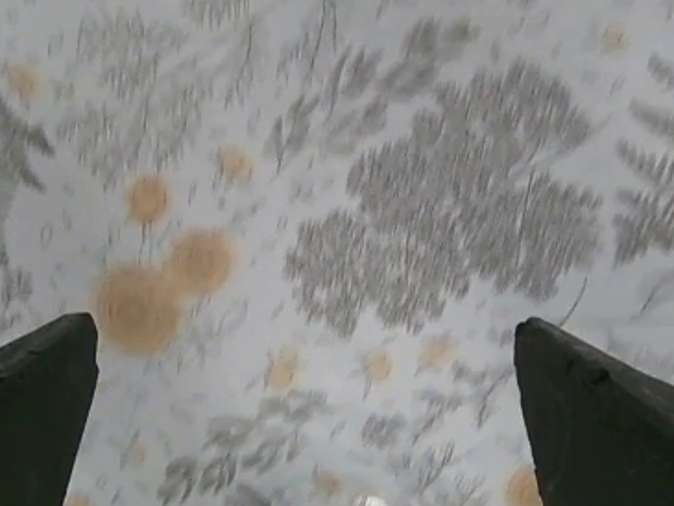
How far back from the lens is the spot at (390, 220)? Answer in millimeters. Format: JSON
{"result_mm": 332}

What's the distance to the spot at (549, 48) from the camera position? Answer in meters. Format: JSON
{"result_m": 0.311}

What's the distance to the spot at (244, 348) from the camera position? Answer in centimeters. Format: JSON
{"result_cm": 35.1}

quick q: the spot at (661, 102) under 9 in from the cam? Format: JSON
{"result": false}

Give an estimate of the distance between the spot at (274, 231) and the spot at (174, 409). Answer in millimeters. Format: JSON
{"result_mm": 105}

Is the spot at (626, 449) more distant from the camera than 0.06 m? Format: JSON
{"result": true}

